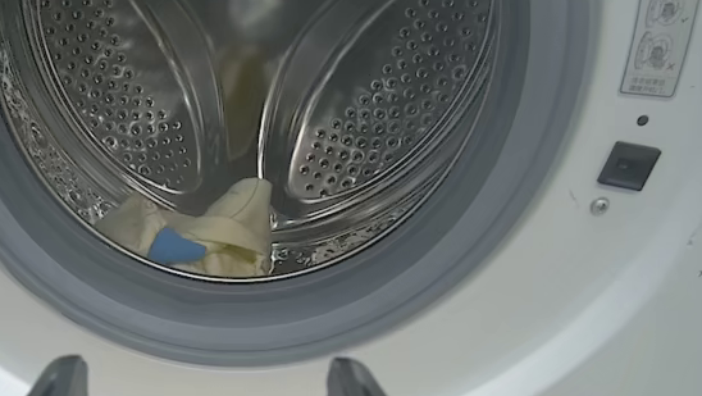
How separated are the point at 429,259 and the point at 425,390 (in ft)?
0.297

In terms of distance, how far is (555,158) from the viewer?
1.110ft

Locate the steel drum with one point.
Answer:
(258, 57)

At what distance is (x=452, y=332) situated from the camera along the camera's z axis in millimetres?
380

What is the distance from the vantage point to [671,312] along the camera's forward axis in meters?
0.363

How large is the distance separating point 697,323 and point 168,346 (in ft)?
0.953

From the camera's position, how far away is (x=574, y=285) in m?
0.367

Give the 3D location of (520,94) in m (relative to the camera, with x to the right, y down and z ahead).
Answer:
(0.078, -0.047, 0.329)

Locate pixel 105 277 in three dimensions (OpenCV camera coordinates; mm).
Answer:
(-151, 48, 371)

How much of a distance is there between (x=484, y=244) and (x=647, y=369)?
0.121 metres

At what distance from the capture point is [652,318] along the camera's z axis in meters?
0.364

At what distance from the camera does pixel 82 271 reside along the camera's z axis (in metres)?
0.357

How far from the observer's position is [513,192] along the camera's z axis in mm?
339

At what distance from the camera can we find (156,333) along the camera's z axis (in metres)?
0.363

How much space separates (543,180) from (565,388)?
0.413 feet
